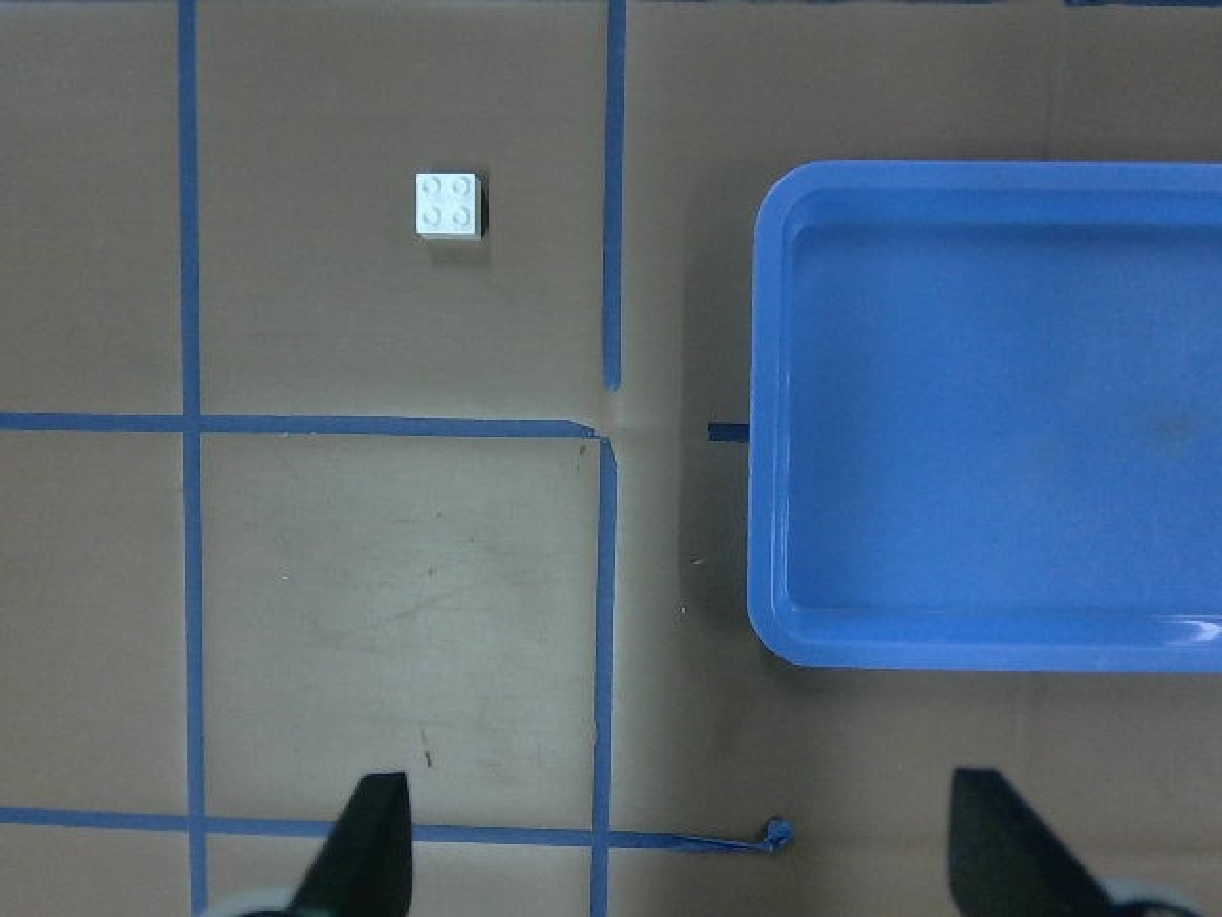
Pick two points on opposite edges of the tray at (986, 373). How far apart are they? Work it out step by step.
Real size ≈ 26.4 cm
Opposite edges: (985, 163), (985, 667)
Size in the image = 667 - 163 = 504 px
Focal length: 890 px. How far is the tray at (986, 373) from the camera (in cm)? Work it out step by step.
Depth = focal length * real size / size in the image = 890 * 26.4 / 504 = 46.6 cm
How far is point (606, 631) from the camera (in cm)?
51.2
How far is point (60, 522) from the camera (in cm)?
51.9
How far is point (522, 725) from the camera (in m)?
0.518
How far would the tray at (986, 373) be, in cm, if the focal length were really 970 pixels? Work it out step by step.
Depth = focal length * real size / size in the image = 970 * 26.4 / 504 = 50.8 cm
